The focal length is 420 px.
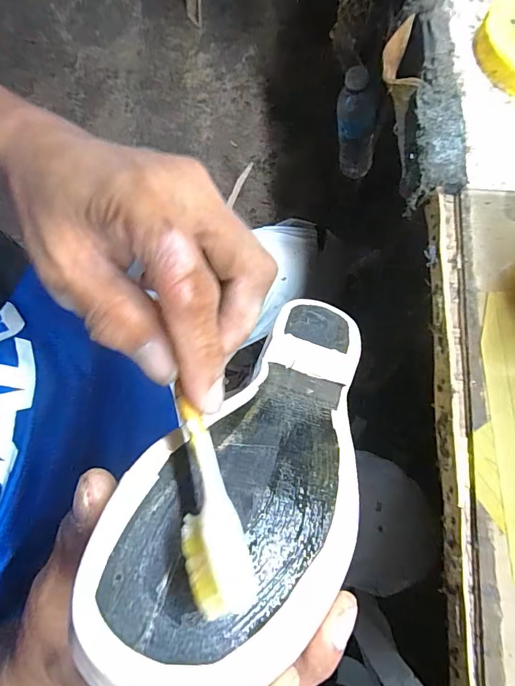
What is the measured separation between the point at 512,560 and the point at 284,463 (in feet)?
0.54

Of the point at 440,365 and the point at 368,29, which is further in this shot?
the point at 368,29

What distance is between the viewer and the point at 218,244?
0.17 meters

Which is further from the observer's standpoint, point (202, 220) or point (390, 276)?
point (390, 276)

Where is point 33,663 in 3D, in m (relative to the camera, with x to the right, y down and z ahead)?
(-0.102, 0.148, 0.200)

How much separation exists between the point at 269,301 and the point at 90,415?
0.30m

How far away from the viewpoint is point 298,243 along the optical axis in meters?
0.57

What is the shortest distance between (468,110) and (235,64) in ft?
3.65

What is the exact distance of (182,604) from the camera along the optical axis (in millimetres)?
144

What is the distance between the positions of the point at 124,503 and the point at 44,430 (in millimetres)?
136

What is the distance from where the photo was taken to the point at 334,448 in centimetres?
20.5

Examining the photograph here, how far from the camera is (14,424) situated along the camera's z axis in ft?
0.87

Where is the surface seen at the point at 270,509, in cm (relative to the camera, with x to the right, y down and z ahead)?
(0.6, 6.8, 17.0)

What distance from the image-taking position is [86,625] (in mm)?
138

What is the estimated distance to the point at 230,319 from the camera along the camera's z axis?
181 millimetres

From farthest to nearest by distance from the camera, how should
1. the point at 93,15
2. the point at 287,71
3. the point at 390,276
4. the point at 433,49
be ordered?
the point at 93,15 > the point at 287,71 > the point at 390,276 > the point at 433,49

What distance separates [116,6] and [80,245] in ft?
5.00

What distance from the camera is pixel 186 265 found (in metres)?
0.15

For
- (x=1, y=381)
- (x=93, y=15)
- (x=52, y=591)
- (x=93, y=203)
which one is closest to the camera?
(x=93, y=203)

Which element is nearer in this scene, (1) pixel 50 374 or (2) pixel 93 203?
(2) pixel 93 203

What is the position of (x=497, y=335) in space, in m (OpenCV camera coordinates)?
(0.159, -0.005, 0.264)

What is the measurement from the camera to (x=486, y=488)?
0.24 m

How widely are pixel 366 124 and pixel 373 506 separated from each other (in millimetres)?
551
